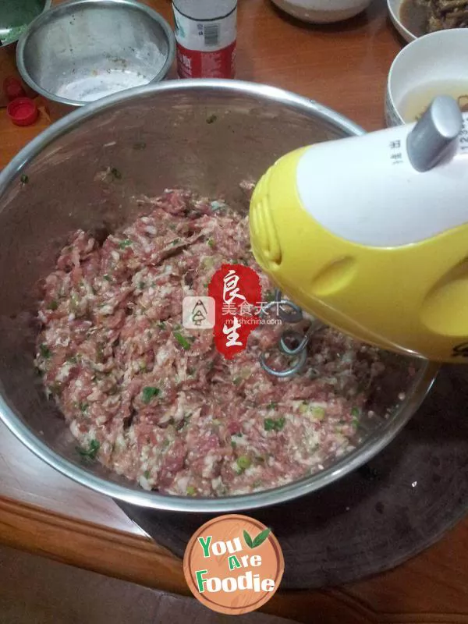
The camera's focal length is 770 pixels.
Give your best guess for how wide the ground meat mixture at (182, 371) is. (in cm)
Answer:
23.1
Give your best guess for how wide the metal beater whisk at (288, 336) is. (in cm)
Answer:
4.8
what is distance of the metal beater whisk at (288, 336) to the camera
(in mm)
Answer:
546
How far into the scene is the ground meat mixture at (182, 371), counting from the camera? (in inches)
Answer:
20.9
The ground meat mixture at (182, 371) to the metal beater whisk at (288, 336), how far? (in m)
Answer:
0.080
